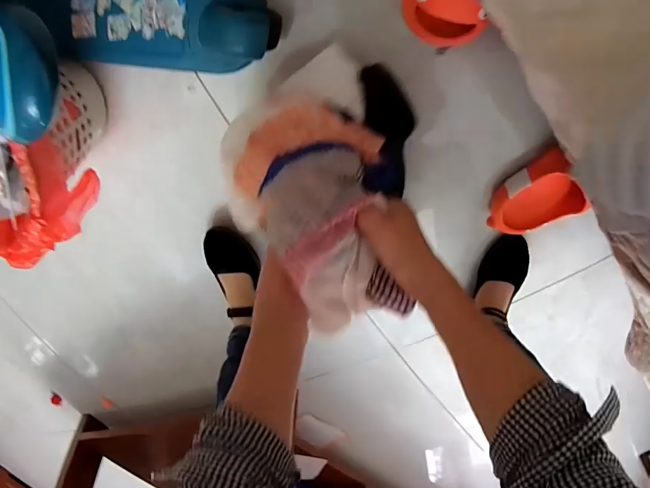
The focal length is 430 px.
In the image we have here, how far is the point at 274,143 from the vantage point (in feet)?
1.227

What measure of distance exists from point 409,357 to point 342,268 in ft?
1.599

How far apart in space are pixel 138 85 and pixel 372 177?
1.239ft

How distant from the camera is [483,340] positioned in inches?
12.31

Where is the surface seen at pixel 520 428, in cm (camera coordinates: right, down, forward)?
(13.5, 14.0, 27.3)

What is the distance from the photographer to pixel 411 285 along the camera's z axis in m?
0.359

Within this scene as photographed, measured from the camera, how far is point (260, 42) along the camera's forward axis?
41.1 cm

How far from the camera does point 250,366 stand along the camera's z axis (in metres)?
0.373

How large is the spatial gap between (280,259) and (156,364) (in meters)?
0.587

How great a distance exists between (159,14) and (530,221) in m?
0.566

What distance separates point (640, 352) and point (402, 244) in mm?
466

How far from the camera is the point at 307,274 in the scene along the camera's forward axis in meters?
0.377

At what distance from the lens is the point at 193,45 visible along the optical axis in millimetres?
440

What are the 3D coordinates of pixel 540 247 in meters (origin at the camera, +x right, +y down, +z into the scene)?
(0.337, 0.011, 0.623)

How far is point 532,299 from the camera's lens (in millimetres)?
711

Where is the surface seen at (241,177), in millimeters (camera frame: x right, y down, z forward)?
(-79, -61, 402)

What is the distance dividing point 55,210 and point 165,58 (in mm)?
223

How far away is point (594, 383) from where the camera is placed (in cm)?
91.5
